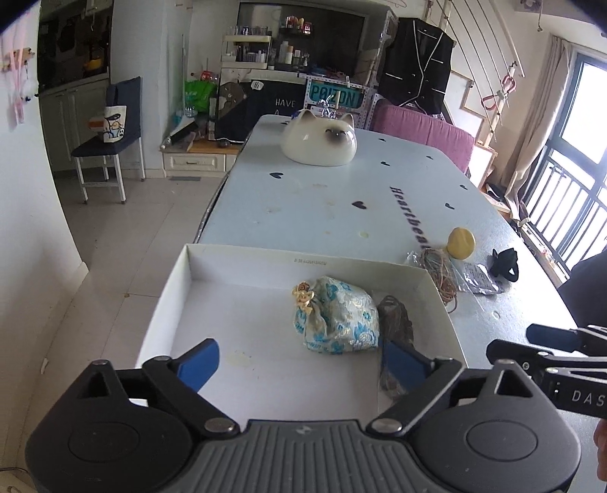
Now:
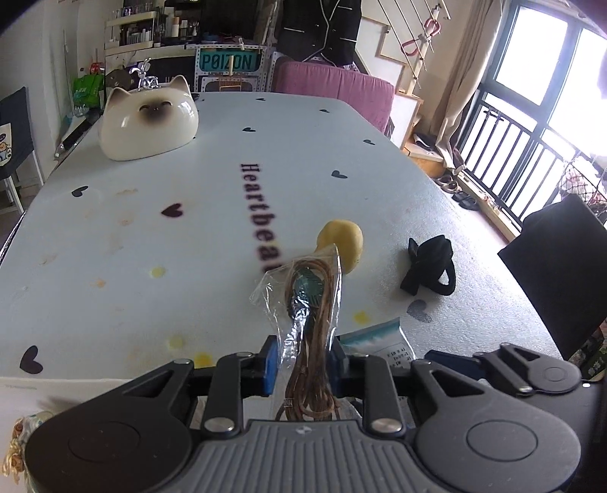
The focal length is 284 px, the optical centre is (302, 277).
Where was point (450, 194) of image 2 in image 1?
hidden
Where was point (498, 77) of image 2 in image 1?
[563, 134]
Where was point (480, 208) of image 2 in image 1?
[539, 260]
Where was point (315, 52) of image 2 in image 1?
[410, 99]
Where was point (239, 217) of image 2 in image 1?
[401, 218]
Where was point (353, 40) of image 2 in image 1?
[442, 92]
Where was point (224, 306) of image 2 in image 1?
[406, 259]
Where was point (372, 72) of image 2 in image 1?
[456, 123]
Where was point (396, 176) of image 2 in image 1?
[482, 213]
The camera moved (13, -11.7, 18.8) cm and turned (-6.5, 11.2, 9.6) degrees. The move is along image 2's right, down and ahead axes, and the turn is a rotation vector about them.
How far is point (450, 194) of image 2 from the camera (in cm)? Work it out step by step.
Same point in image 1: hidden, so can't triangulate
Estimated depth ≈ 220.1 cm
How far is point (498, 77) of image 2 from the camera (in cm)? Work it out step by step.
Same point in image 1: (563, 134)
Lens distortion: too large to triangulate
Estimated depth ≈ 163.3 cm
